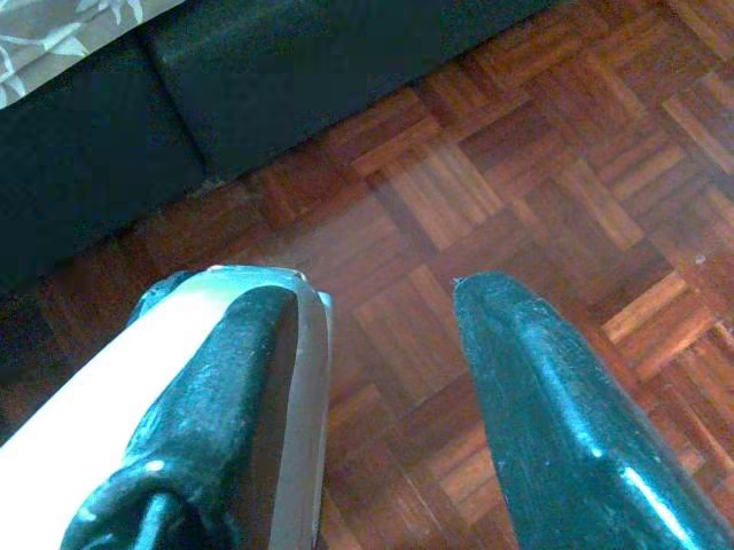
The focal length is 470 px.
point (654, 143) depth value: 713 millimeters
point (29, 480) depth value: 95 millimeters
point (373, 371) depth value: 585 millimeters
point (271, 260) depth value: 620 millimeters
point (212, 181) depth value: 627 millimeters
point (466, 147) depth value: 683 millimeters
